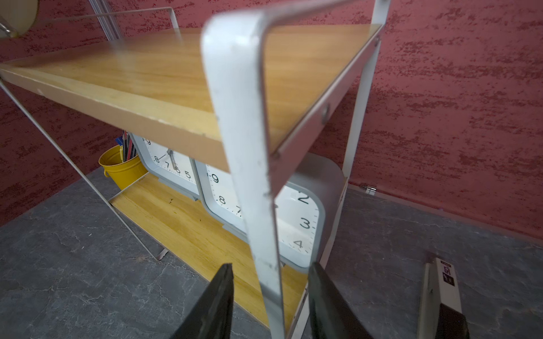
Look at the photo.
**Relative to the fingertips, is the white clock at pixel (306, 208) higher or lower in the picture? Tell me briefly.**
In the picture, the white clock at pixel (306, 208) appears higher than the fingertips.

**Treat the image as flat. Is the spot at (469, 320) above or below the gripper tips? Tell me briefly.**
The spot at (469, 320) appears below the gripper tips in the image.

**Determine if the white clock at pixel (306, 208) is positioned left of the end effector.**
no

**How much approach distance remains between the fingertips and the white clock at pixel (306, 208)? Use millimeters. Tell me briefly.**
61 millimetres more.

